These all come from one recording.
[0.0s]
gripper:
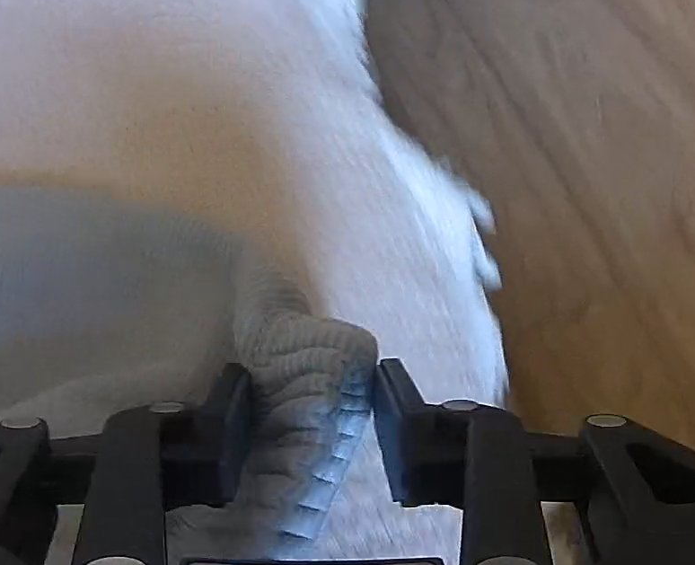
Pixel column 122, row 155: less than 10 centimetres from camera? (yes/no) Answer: No
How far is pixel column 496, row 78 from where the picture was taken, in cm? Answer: Approx. 68.7 centimetres
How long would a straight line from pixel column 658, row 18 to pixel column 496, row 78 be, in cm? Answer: Approx. 19.7 centimetres
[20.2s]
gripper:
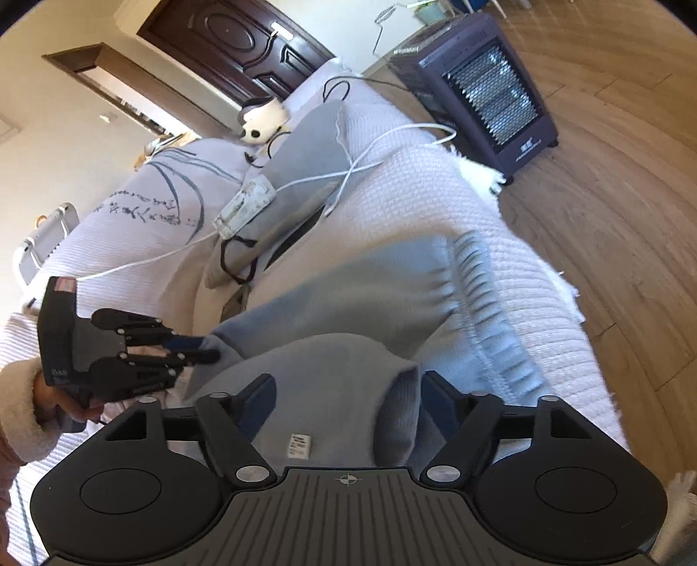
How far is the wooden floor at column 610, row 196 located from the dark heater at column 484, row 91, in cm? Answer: Approx. 37.6 centimetres
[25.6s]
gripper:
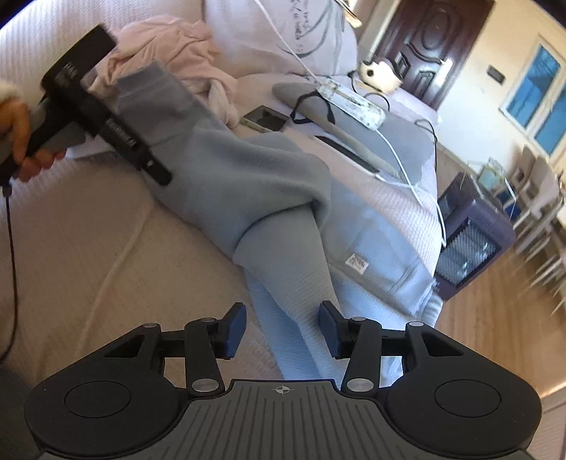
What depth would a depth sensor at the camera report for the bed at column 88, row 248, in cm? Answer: Approx. 21.4 centimetres
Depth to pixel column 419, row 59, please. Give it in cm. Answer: Approx. 254.0 centimetres
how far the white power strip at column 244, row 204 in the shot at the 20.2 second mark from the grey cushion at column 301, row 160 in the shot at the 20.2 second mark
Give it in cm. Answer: Approx. 12.3 centimetres
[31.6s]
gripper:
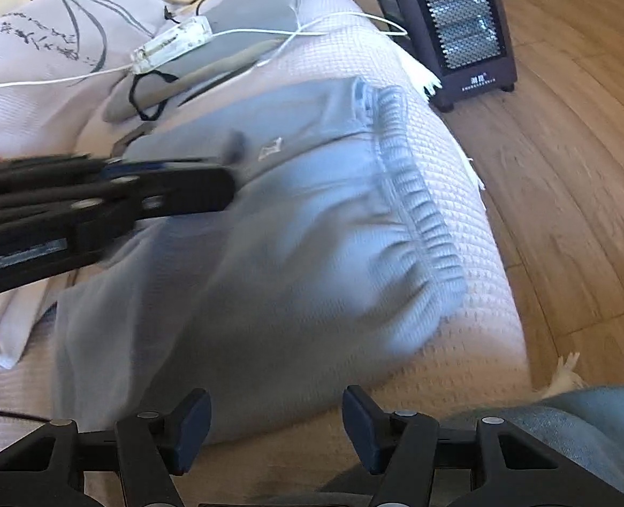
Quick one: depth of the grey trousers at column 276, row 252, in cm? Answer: Approx. 26.8 centimetres
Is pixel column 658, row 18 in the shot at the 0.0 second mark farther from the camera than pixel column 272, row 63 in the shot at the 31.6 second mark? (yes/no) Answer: Yes
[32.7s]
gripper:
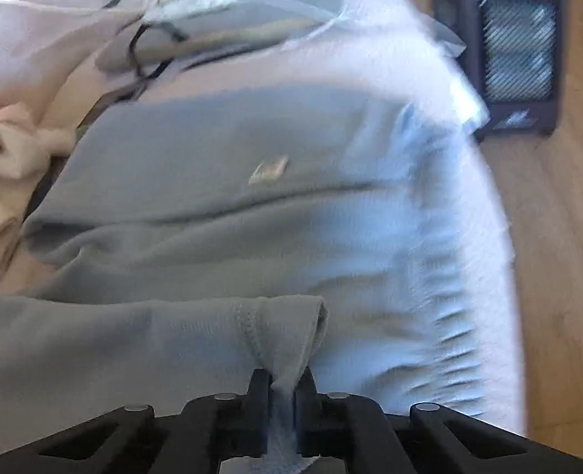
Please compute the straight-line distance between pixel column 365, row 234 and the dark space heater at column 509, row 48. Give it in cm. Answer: Approx. 75.3 centimetres
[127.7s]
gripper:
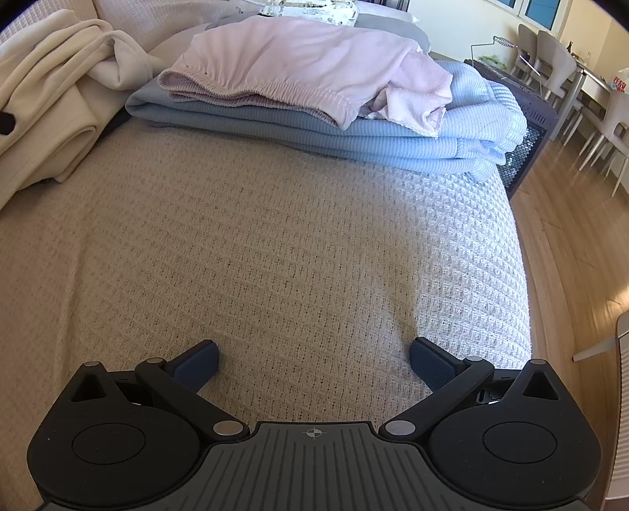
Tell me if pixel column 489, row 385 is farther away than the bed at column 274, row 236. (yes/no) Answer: No
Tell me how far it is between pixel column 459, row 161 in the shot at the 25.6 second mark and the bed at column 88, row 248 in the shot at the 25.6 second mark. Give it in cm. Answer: Approx. 381.8 centimetres
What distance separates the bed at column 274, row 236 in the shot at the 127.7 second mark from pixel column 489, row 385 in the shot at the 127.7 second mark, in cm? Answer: Approx. 13.5 centimetres
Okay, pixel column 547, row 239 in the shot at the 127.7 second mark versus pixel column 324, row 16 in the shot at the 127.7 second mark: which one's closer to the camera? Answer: Pixel column 324, row 16 in the shot at the 127.7 second mark
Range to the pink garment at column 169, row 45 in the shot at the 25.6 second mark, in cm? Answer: Approx. 25.9 centimetres
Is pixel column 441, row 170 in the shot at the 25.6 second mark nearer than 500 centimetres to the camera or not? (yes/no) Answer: Yes
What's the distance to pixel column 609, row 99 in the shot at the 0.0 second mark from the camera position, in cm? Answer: Approx. 61.3 centimetres
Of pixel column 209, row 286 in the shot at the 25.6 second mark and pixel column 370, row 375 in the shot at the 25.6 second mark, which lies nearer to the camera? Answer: Pixel column 370, row 375 in the shot at the 25.6 second mark
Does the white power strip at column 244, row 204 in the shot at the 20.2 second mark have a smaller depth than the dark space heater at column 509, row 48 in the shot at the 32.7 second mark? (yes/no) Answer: Yes
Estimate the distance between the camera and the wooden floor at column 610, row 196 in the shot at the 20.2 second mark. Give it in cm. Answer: Approx. 52.2 centimetres
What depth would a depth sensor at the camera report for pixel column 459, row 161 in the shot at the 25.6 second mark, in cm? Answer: Approx. 284.3 centimetres
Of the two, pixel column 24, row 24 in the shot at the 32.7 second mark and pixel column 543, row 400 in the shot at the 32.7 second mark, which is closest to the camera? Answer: Pixel column 543, row 400 in the shot at the 32.7 second mark
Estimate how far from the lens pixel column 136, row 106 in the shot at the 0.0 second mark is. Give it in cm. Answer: Approx. 24.3 centimetres
